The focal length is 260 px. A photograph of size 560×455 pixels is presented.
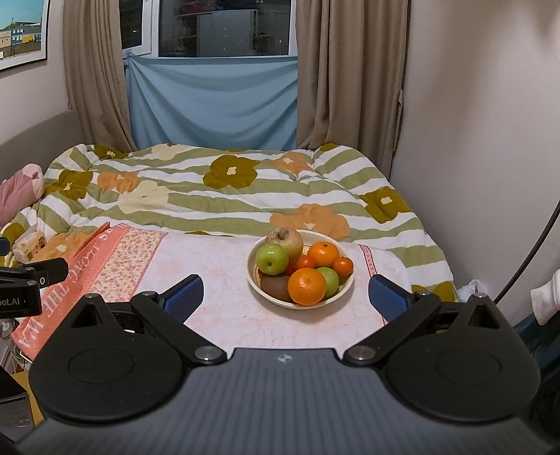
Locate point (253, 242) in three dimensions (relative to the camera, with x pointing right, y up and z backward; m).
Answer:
(-0.066, -0.054, -0.567)

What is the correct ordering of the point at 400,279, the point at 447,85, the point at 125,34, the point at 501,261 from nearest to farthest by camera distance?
the point at 400,279
the point at 501,261
the point at 447,85
the point at 125,34

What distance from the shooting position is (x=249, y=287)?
456 millimetres

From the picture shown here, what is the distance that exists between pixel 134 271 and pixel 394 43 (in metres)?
1.598

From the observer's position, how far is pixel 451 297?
25.81 inches

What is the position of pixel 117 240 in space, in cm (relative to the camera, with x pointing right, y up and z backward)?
(-39.5, -5.7, -52.6)

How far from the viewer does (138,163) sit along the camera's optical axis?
1276mm

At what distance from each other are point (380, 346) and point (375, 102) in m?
1.575

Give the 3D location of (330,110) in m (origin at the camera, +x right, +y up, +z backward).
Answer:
(0.244, 0.557, -1.277)

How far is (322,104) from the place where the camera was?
1.276 m

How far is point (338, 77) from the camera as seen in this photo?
1207 millimetres

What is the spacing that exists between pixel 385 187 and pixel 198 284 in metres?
1.136

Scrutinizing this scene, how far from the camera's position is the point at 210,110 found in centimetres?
154.1

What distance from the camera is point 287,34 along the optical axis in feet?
4.416

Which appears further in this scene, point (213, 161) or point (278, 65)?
point (278, 65)

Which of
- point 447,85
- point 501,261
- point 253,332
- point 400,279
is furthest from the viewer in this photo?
point 447,85

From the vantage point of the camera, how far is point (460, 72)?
79.8 centimetres

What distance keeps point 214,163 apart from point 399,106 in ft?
3.590

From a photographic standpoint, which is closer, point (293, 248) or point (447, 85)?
point (293, 248)

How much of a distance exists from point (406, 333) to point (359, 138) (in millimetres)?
1586

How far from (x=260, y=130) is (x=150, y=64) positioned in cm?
89.3

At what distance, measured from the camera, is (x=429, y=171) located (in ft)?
3.798

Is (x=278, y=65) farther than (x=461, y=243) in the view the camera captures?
Yes
